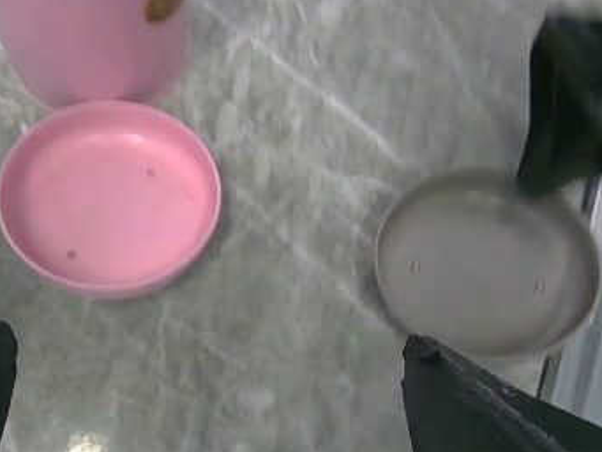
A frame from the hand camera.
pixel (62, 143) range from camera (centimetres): 36.8
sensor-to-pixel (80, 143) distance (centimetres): 37.2
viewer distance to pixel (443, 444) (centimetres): 12.1
